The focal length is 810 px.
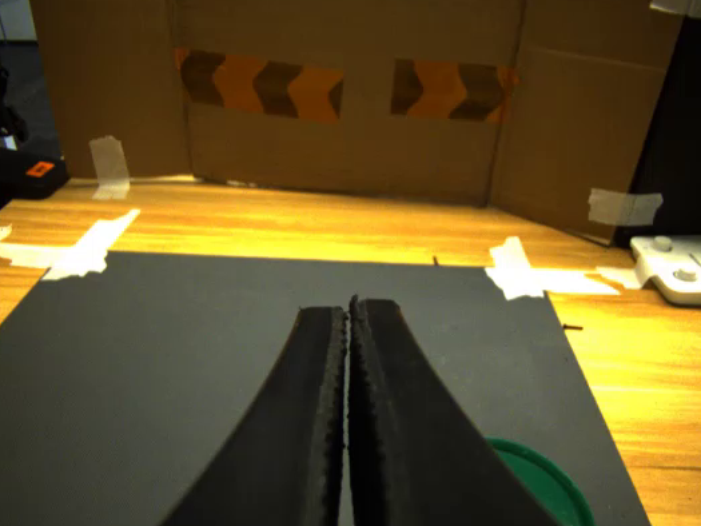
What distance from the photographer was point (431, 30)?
0.589 m

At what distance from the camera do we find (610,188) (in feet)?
1.936

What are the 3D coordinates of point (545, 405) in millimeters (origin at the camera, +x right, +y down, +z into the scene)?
(101, 73, 424)

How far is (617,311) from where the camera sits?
509 millimetres

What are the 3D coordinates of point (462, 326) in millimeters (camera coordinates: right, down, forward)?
(66, 37, 479)

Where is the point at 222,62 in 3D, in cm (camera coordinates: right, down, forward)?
(-9.9, -15.6, 62.6)

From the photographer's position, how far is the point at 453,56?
59.8 centimetres

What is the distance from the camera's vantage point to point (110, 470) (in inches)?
14.80

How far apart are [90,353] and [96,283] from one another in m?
0.072

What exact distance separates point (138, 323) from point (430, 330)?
0.171 m

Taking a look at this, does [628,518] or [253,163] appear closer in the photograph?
[628,518]

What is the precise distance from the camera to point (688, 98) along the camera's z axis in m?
0.536

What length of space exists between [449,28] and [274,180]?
19.3cm

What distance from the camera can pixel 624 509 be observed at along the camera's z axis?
1.225 feet

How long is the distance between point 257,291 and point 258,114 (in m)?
0.200

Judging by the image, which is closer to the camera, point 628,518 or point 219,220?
point 628,518

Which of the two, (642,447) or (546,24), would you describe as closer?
(642,447)

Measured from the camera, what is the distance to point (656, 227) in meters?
0.596

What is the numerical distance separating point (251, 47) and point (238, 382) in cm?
29.4

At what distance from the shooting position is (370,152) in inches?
25.76

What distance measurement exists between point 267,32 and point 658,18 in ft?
0.894
